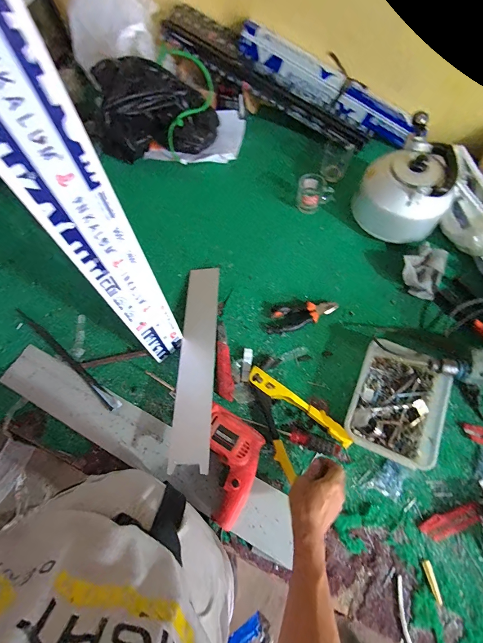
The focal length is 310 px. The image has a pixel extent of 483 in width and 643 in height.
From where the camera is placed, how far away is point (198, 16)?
0.923 m

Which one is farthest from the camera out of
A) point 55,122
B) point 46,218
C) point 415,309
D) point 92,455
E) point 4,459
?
point 4,459

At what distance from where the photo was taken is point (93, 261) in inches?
15.08

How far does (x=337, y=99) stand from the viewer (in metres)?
0.920

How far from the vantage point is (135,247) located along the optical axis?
417mm

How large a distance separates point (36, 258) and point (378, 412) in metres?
0.934

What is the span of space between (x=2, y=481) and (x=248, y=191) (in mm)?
1372

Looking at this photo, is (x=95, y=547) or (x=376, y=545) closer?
(x=95, y=547)

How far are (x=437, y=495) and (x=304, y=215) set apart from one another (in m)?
0.723

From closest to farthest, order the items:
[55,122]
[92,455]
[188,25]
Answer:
[55,122]
[92,455]
[188,25]

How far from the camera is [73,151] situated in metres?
0.283

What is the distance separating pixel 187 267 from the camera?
822 millimetres

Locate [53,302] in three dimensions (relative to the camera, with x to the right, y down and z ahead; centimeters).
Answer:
(-47.3, -4.8, 78.8)

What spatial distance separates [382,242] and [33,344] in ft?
2.988

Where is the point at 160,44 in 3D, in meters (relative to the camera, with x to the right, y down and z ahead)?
(-0.243, -0.835, 0.942)

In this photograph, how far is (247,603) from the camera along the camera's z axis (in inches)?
40.97

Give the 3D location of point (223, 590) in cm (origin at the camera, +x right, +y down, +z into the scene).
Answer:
(-2.3, 35.5, 41.2)

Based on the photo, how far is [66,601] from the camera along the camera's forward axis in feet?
0.752

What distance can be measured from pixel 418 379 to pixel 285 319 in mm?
311

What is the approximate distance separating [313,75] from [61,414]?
3.632 feet

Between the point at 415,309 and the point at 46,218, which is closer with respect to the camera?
the point at 46,218

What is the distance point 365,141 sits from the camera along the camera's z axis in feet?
3.122

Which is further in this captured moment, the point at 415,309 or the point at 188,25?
the point at 188,25
